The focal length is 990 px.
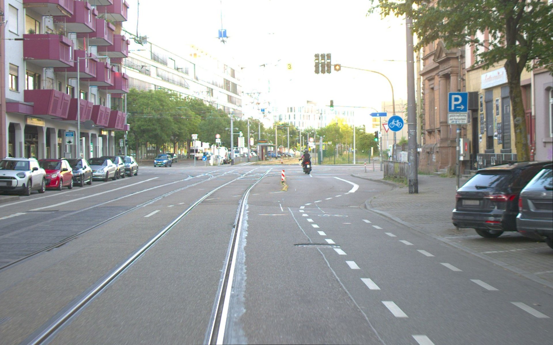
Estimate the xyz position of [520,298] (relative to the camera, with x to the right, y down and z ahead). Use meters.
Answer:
(2.70, 1.41, 10.84)

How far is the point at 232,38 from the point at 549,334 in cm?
2741

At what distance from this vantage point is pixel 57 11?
171 ft

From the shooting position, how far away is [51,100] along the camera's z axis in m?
49.0

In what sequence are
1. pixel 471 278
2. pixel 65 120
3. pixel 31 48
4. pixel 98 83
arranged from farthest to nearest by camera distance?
pixel 98 83 > pixel 65 120 > pixel 31 48 > pixel 471 278

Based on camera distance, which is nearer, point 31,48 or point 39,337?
point 39,337

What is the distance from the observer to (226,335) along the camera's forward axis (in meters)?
8.09

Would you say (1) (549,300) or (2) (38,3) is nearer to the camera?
(1) (549,300)

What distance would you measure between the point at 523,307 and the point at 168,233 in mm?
9839

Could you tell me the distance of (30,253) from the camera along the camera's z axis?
50.4ft

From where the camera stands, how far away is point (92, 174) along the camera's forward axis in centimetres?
5138

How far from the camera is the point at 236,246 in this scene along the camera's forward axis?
1611cm

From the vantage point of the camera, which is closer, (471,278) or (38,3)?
(471,278)

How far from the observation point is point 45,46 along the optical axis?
4886 centimetres

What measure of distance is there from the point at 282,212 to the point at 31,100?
25.8 metres

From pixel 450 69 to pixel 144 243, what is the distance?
35.9m

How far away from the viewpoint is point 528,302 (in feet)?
34.6

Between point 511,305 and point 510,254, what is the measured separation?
5548 millimetres

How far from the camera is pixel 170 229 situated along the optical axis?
19810mm

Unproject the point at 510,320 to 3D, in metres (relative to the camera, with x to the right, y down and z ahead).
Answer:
(2.22, 1.42, 9.28)

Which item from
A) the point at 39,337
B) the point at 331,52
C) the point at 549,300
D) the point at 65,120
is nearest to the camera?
the point at 39,337

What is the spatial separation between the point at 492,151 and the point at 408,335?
3659 cm

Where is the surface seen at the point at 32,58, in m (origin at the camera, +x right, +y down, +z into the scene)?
(-11.98, -5.42, 48.74)
